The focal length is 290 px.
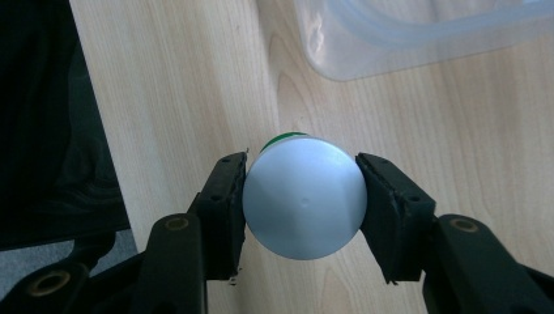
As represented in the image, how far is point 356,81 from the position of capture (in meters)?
0.205

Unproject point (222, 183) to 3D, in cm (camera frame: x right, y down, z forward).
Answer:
(-1.5, 0.8, 8.1)

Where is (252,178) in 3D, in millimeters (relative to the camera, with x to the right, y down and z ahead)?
(-7, 7, 87)

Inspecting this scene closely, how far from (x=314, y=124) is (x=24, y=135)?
26.6 cm

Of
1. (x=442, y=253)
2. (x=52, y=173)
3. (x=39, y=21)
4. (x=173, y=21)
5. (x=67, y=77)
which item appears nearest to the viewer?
(x=442, y=253)

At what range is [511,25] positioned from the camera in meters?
0.208

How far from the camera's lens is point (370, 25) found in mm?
203

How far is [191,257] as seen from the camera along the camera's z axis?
5.8cm

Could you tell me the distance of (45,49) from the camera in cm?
25.4

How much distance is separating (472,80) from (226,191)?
217mm

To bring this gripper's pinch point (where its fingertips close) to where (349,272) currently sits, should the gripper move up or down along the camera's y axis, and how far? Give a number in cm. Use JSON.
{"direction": "down", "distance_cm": 8.0}

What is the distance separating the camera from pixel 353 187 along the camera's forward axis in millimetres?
87

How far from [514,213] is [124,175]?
292mm

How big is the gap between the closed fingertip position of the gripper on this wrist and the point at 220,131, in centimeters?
10.6

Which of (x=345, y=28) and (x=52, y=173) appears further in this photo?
(x=52, y=173)

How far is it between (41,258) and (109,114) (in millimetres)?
832

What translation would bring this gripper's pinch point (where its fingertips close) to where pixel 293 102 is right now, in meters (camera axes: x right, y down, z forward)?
(0.003, -0.045, 0.092)

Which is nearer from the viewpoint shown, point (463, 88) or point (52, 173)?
point (463, 88)

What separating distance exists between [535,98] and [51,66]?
0.406 m

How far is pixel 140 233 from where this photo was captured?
0.205 m

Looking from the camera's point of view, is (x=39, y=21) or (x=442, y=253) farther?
(x=39, y=21)

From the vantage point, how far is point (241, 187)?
88mm

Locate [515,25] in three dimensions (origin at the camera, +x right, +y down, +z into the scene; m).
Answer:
(0.176, -0.096, 0.208)

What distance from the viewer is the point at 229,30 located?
200mm

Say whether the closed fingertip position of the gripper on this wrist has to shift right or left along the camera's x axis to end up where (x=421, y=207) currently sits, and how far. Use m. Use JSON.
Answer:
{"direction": "right", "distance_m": 0.026}

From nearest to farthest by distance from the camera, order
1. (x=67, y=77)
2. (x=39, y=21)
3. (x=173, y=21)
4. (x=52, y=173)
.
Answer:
(x=173, y=21) → (x=39, y=21) → (x=67, y=77) → (x=52, y=173)
